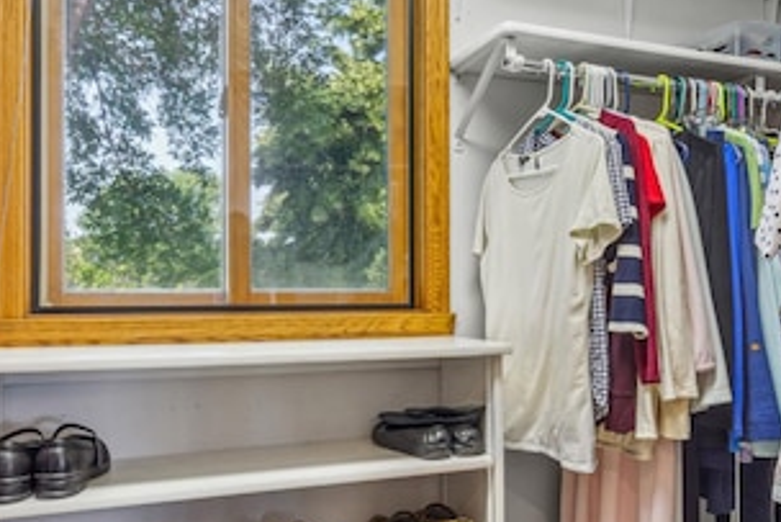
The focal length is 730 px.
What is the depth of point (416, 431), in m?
1.583
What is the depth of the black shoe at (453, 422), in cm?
159.9
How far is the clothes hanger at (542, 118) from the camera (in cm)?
172.2
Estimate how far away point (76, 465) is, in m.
1.326
